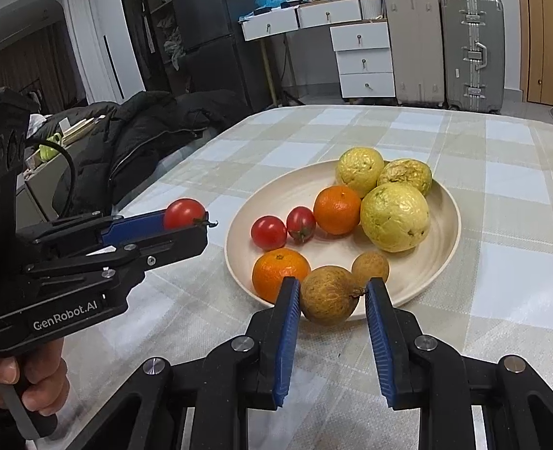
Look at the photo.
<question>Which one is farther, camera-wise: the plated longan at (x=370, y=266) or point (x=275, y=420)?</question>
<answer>The plated longan at (x=370, y=266).</answer>
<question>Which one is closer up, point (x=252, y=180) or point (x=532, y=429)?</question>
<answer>Point (x=532, y=429).</answer>
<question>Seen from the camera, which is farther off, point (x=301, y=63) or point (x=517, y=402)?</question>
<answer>Point (x=301, y=63).</answer>
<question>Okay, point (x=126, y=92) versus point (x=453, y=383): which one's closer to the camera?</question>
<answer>Point (x=453, y=383).</answer>
